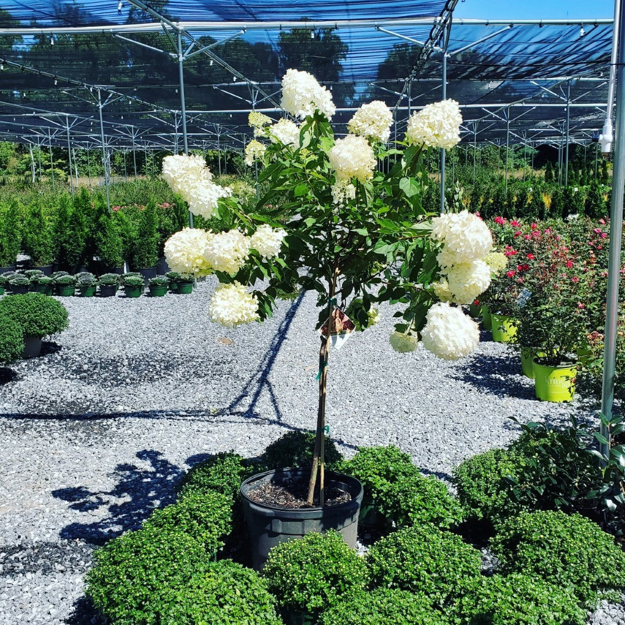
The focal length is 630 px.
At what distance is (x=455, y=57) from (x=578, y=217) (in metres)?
3.22

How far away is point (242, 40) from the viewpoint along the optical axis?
791 cm

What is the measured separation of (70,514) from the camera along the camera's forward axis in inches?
125

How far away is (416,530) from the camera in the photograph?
249 cm

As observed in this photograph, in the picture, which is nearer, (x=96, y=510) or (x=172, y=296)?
(x=96, y=510)

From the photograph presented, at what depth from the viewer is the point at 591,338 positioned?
4.59m

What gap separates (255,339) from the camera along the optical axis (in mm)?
6668

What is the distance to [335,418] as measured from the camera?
4.46 metres

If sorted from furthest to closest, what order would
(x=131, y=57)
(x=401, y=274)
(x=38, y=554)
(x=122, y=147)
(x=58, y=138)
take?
1. (x=122, y=147)
2. (x=58, y=138)
3. (x=131, y=57)
4. (x=38, y=554)
5. (x=401, y=274)

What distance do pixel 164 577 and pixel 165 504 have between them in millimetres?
1130

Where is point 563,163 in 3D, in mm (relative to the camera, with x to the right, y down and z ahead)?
(12625, -7499, 31531)

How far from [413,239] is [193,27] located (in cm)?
586

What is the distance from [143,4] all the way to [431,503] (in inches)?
213

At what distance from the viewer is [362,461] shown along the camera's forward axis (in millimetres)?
3031

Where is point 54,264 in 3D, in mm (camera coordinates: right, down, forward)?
(-4324, -809, 10484)

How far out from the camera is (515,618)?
196 cm

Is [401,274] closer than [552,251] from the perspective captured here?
Yes

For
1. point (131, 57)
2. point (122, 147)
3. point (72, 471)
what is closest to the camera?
point (72, 471)

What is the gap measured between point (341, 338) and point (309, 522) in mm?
760

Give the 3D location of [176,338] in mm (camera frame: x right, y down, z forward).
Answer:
(-1454, 276, 6715)

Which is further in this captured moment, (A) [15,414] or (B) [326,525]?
(A) [15,414]

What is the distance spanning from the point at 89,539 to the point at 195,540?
79cm

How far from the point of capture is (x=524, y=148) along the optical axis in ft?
90.9
